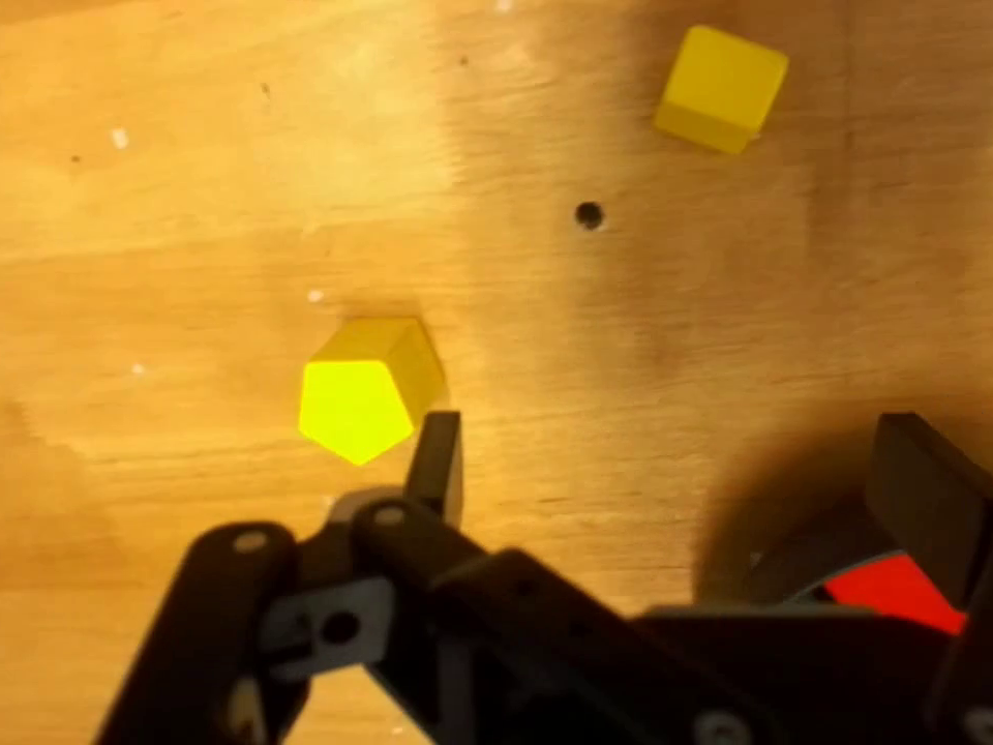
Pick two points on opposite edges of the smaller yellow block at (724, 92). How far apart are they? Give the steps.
True size ≈ 2.9 cm
Opposite edges: (669, 72), (770, 110)
Apparent size = sqrt((770 - 669)^2 + (110 - 72)^2) = 108 px
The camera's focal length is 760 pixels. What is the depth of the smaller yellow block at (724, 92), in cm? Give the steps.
Distance = focal length * true size / apparent size = 760 * 2.9 / 108 = 20.4 cm
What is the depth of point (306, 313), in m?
0.275
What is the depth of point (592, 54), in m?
0.226
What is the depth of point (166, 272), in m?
0.276
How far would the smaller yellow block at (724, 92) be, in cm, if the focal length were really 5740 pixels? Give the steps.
Distance = focal length * true size / apparent size = 5740 * 2.9 / 108 = 154.1 cm
